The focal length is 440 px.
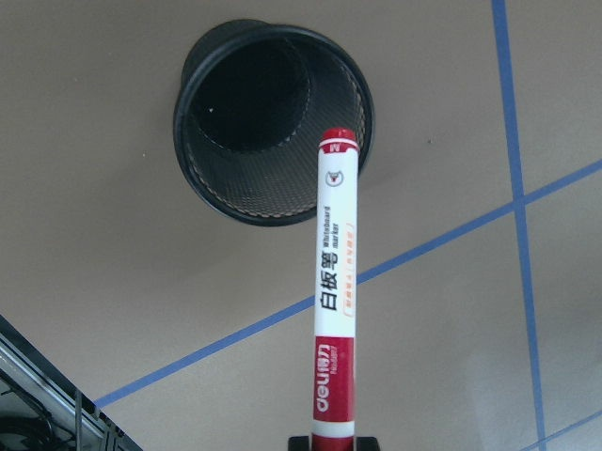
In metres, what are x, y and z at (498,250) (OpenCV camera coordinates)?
(0.184, 0.022, 0.408)

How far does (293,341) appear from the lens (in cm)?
40.5

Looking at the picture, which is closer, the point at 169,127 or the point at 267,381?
the point at 169,127

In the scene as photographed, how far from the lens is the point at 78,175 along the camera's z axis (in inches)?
11.41

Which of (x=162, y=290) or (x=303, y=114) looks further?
(x=162, y=290)

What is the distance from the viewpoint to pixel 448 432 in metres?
0.54

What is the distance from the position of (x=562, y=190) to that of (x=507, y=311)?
0.14 m

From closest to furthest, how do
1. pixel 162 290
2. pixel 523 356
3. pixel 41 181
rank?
pixel 41 181 → pixel 162 290 → pixel 523 356

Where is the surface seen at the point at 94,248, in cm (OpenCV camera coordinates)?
(-15.0, 1.5, 31.7)

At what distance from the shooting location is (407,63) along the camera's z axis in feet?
1.00

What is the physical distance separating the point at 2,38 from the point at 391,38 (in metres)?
0.24

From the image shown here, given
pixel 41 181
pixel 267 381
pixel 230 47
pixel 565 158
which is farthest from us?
pixel 267 381

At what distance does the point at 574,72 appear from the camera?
33.6 cm

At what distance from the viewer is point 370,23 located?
0.29 m

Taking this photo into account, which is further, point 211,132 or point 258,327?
point 258,327

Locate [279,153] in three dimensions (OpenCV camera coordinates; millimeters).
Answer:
(-14, -50, 295)

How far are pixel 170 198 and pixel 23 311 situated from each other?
0.472ft

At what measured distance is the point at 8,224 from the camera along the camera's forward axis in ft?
0.96

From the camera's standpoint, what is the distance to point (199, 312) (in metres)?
0.36

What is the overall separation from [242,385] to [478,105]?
0.32 meters

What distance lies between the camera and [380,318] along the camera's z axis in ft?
1.37

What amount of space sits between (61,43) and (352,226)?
0.21 m
